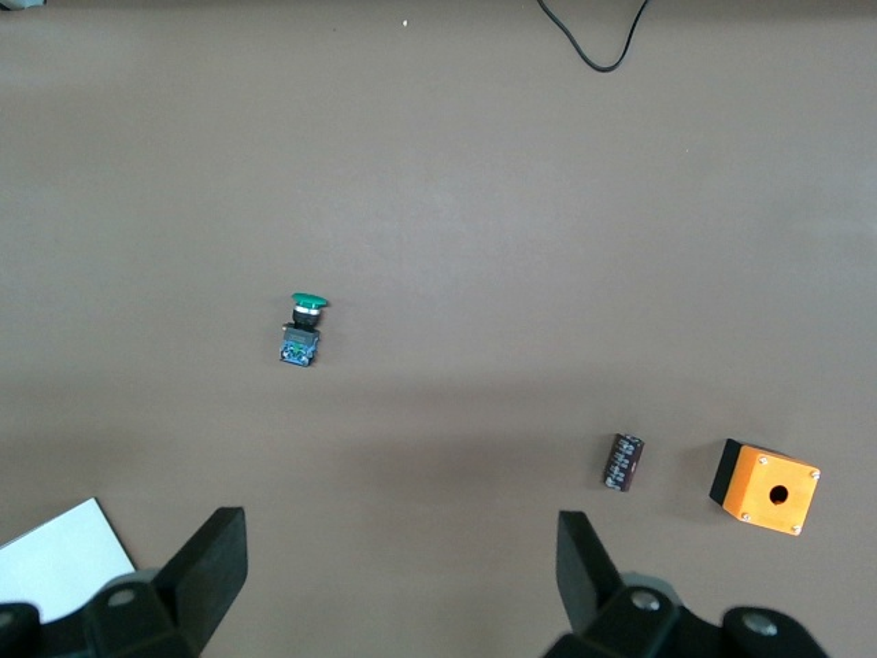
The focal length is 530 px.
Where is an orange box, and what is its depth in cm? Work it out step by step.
Position in the image: (762, 487)
Opposite edges: (752, 522), (775, 452)
Apparent size = sqrt((775 - 752)^2 + (522 - 452)^2) = 74 px
Physical size ≈ 8.2 cm
Distance = focal length * physical size / apparent size = 530 * 8.2 / 74 = 58.7 cm
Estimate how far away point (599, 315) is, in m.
0.62
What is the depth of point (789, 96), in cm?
60.2
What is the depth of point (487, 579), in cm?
64.5
